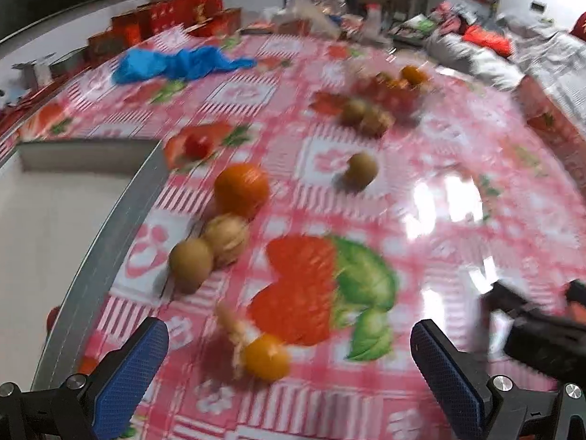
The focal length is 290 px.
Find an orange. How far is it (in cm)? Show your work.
Pixel: (241, 187)
Edge pixels: (214, 184), (268, 195)
Size in the image = √((268 − 214)² + (195 − 184)²) = 55 px
Physical size ≈ 3.5 cm
Distance = focal length × physical size / size in the image = 290 × 3.5 / 55 = 18.5 cm
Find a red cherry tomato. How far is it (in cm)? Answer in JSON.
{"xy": [196, 148], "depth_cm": 23.3}
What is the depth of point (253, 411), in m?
0.122
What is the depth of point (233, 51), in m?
0.457
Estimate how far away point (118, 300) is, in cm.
15.3
